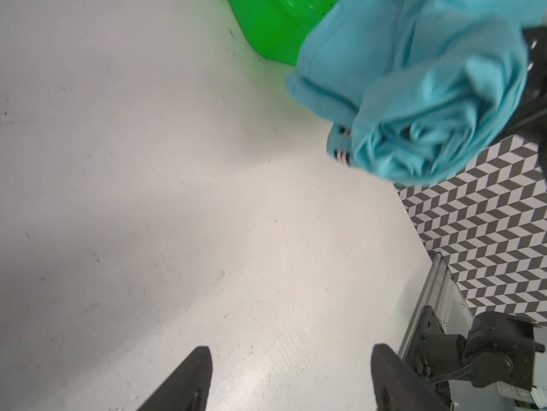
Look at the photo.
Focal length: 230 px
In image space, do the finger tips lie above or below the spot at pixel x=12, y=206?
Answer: In the picture, the finger tips are below the spot at pixel x=12, y=206.
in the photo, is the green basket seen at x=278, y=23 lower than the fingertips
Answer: No.
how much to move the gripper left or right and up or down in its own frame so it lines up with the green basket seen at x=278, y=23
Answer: Go 0.7 centimetres right and 17.1 centimetres up.
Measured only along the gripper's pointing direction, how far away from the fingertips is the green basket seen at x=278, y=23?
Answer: About 36.2 centimetres, forward only.
